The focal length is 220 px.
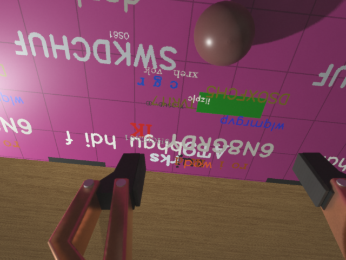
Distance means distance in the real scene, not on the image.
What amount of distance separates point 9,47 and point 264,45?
0.666 feet

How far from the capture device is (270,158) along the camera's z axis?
0.229m

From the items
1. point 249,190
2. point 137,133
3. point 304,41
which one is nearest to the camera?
point 304,41

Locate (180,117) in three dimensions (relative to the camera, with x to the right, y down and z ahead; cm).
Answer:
(0.7, -1.2, 20.6)

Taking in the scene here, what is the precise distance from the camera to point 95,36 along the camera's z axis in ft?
0.553

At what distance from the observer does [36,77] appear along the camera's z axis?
0.189 m

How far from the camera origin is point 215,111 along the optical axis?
201mm

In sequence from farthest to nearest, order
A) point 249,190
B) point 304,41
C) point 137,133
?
point 249,190
point 137,133
point 304,41

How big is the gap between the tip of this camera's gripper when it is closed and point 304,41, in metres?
0.118

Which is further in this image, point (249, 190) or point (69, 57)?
point (249, 190)

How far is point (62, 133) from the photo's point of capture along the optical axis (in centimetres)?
22.2

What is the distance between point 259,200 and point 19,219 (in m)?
2.041

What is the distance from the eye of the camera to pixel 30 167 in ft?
5.047

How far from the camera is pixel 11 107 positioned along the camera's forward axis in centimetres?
20.7

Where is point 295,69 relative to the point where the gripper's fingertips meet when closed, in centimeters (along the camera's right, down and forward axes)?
(7.3, -6.7, 5.1)

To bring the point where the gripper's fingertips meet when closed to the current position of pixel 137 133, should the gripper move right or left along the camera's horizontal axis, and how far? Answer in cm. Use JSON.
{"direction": "left", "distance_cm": 6.2}

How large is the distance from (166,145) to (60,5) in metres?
0.147

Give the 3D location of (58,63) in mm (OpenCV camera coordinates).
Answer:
(-96, -56, 181)

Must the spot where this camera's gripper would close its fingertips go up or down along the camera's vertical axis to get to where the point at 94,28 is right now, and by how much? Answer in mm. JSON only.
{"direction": "up", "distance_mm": 95}

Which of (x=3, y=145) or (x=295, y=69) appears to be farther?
(x=3, y=145)

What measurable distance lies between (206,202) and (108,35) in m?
1.662

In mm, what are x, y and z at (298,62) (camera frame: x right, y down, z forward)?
(100, -54, 173)

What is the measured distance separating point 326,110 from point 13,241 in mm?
2800

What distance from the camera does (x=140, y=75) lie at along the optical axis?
184mm

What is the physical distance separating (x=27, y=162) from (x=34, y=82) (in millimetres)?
1618

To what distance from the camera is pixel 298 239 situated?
1.907m
